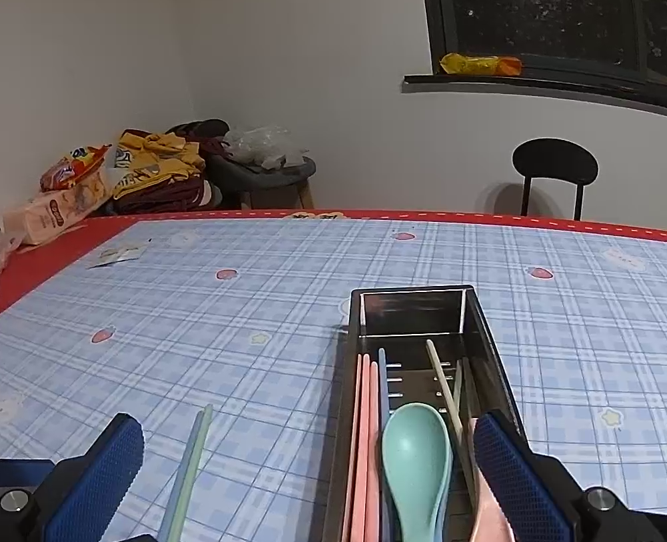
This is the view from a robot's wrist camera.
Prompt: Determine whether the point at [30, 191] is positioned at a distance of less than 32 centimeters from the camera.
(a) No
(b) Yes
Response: a

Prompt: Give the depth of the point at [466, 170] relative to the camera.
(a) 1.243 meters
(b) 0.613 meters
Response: a

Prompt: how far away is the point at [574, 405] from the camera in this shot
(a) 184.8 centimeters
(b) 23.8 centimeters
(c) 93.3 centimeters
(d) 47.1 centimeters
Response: b

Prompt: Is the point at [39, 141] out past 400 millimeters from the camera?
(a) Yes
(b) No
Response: a

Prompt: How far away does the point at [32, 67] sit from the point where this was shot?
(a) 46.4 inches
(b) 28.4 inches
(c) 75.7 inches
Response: b

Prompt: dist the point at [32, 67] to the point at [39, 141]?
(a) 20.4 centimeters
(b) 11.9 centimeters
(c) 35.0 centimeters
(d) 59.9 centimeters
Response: a

